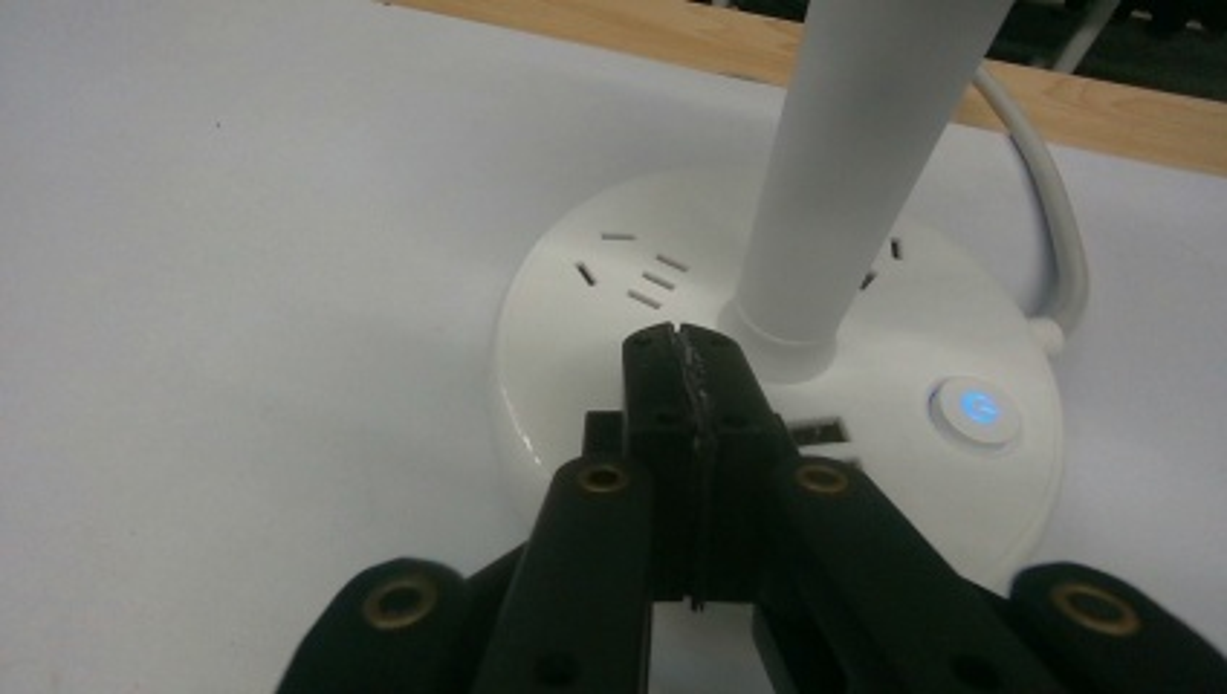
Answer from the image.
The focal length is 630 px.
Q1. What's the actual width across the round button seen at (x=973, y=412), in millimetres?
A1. approximately 17 mm

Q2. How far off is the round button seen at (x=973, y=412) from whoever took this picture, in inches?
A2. approximately 4.7 in

